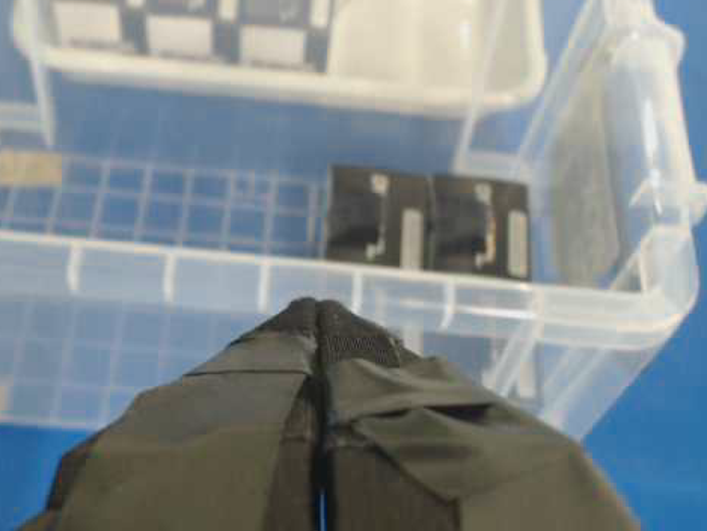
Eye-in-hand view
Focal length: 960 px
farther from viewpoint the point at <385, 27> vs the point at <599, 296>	point at <385, 27>
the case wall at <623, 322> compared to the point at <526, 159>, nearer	case wall at <623, 322>
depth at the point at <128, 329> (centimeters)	36
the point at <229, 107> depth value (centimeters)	54
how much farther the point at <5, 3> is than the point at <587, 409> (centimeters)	7
